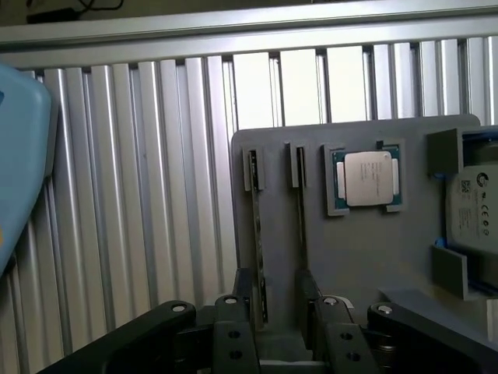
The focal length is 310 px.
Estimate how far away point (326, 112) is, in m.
0.262
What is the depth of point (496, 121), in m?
0.261
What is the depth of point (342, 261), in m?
0.257
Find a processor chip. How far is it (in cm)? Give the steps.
Pixel: (367, 169)
Opposite edges: (367, 152), (370, 205)
Apparent size = √((370 − 367)² + (205 − 152)²) = 53 px
Actual size ≈ 4.2 cm
Distance from the camera = focal length × actual size / apparent size = 310 × 4.2 / 53 = 24.6 cm
